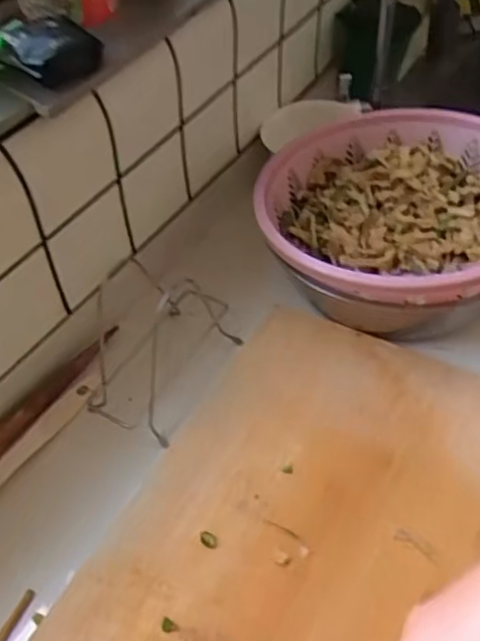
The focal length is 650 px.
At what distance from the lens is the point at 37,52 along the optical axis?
0.49m

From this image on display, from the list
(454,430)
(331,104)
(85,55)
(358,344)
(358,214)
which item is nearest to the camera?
(85,55)

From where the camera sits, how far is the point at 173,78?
0.62m

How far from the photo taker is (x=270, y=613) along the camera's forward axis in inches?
18.22

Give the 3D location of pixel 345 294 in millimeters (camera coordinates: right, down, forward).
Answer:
(93, -23, 574)

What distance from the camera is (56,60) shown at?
0.49 metres

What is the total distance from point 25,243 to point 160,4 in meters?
0.25

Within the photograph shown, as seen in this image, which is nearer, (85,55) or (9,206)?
(85,55)

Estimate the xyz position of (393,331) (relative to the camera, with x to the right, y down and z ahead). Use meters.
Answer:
(0.144, 0.011, 0.611)

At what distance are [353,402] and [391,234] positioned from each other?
7.85 inches

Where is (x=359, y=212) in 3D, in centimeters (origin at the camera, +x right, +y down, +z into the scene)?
(12.7, -11.4, 68.9)

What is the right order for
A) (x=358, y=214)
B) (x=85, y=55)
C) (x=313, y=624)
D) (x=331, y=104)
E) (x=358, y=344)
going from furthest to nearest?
(x=331, y=104) → (x=358, y=214) → (x=358, y=344) → (x=85, y=55) → (x=313, y=624)

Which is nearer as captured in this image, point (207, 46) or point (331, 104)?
point (207, 46)

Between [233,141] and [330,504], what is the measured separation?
43.2cm

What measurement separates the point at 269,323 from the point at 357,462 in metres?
0.17

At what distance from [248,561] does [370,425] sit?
0.16 meters

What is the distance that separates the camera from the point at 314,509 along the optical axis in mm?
512

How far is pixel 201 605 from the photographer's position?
0.47 meters

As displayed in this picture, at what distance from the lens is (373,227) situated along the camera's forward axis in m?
0.68

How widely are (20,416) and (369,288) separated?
1.111ft

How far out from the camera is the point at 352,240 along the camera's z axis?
2.199ft

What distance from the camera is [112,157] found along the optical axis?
0.59 metres

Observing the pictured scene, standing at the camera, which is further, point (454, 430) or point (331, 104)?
point (331, 104)
